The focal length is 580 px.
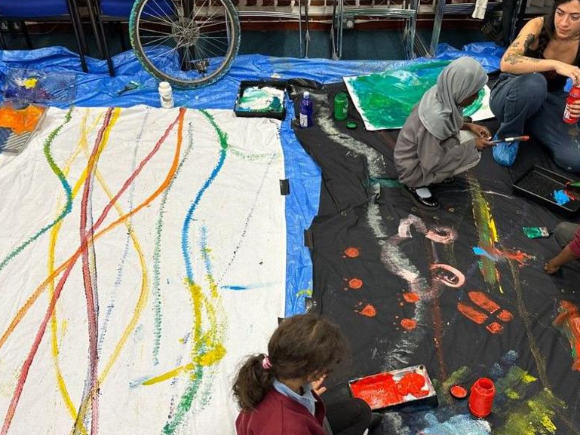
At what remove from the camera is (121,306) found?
254cm

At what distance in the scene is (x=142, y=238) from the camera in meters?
2.85

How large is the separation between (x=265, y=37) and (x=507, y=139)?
7.82 feet

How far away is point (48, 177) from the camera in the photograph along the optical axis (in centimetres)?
319

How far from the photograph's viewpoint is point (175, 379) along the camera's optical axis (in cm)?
228

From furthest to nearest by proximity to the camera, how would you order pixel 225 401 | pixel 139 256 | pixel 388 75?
1. pixel 388 75
2. pixel 139 256
3. pixel 225 401

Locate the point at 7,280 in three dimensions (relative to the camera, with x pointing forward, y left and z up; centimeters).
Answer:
(265, 124, -28)

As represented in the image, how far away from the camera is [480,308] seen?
8.12 ft

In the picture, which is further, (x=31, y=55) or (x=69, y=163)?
(x=31, y=55)

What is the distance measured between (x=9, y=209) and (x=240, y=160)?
3.89 ft

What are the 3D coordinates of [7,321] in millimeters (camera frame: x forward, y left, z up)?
(2489, 1162, -430)

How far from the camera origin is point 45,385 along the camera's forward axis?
2.27m

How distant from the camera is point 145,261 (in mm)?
2733

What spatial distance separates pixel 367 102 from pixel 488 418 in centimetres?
221

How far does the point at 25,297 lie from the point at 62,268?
200 millimetres

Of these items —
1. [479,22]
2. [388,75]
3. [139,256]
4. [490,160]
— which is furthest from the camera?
[479,22]

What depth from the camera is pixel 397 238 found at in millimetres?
2815

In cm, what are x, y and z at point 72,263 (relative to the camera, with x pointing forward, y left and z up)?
(272, 99, -21)

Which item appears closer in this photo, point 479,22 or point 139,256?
point 139,256

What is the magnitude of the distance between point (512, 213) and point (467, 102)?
24.8 inches

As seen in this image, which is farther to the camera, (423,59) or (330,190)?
(423,59)

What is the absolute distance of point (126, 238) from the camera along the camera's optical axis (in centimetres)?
284

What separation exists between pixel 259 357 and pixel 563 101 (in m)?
2.68
